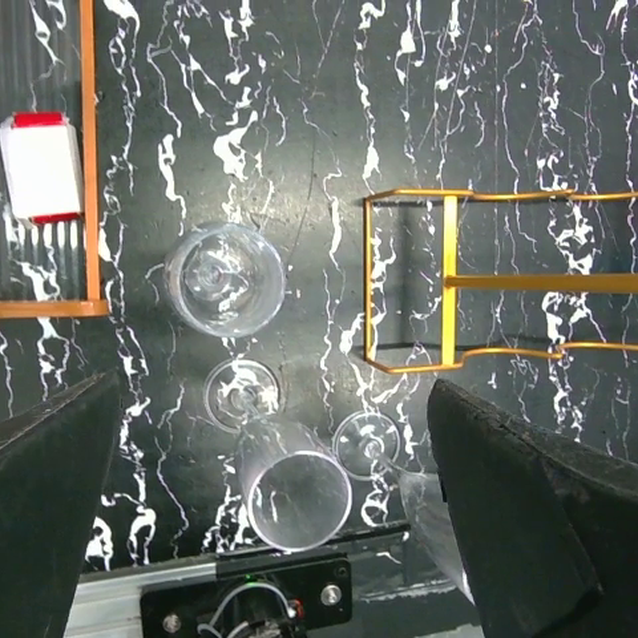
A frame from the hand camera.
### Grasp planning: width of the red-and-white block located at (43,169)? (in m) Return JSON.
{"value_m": 0.054}

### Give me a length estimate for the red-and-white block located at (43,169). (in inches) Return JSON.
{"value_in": 3.2}

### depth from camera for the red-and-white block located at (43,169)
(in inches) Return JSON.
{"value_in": 15.2}

